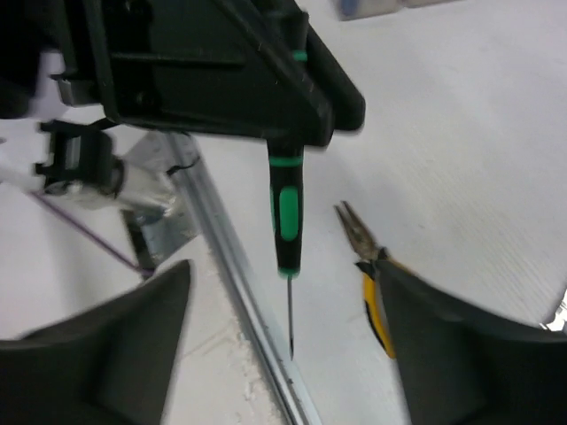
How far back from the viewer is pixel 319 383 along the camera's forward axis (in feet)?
1.154

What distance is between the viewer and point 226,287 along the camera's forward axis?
0.421 m

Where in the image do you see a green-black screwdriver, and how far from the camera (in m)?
[285,212], 0.127 m

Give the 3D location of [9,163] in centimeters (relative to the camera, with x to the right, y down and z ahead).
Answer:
(-27.2, -5.0, 33.7)

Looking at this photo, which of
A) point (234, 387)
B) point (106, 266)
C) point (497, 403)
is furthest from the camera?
point (106, 266)

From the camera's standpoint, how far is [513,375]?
0.061 metres

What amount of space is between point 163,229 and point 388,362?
333 millimetres

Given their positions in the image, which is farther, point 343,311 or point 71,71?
point 343,311

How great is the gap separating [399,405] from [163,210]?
1.209 ft

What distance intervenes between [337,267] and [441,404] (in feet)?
0.899

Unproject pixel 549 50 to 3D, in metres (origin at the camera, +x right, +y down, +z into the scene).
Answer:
(0.237, -0.148, 0.312)

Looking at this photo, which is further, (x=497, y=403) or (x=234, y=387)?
(x=234, y=387)

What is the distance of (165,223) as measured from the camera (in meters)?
0.485

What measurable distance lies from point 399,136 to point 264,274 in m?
0.211

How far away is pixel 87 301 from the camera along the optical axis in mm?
530

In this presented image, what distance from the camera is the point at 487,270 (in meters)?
0.302

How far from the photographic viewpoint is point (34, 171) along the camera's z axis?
0.344m

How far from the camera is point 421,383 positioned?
104mm
